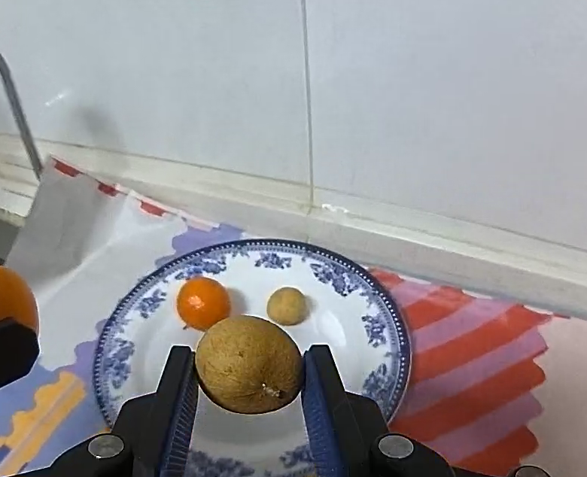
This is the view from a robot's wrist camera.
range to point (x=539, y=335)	0.310 m.
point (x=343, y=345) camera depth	0.315 m.
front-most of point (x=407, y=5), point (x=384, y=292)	Point (x=407, y=5).
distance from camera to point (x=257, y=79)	0.332 m.
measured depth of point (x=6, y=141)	0.524 m.
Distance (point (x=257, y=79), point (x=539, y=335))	0.287 m.
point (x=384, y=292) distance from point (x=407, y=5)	0.200 m.
